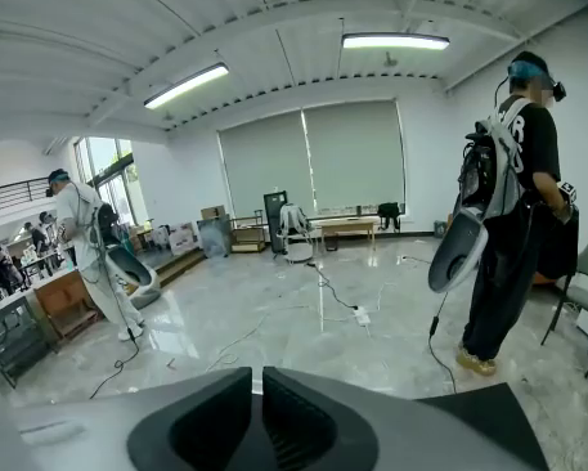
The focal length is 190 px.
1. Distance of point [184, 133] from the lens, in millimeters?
3975 mm
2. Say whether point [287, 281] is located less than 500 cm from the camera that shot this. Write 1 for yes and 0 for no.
1
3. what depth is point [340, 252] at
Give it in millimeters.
3398 mm
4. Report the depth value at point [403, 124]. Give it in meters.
3.627 m
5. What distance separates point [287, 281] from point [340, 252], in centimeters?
130.7 cm
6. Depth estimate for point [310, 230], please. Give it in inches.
119.6 in
